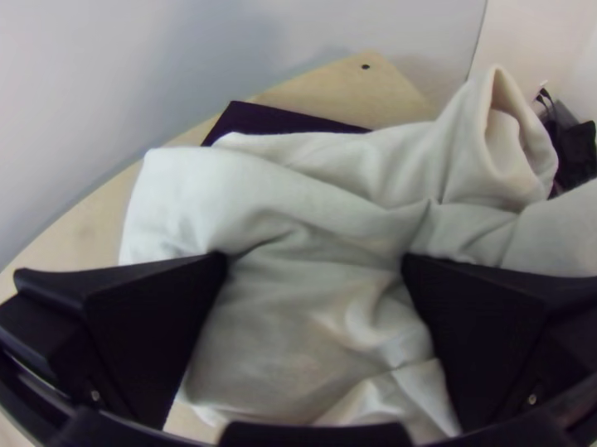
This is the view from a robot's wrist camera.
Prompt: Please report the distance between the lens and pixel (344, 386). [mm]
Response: 87 mm from the camera.

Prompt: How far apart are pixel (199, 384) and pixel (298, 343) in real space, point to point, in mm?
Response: I get 39 mm.

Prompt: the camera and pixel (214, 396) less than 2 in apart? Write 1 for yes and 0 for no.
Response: 0

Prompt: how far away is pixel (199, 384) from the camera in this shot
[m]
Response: Estimated at 0.08 m.

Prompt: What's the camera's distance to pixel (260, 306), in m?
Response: Pixel (260, 306) sits about 0.10 m away.

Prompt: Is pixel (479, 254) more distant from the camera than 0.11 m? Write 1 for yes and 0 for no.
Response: 0

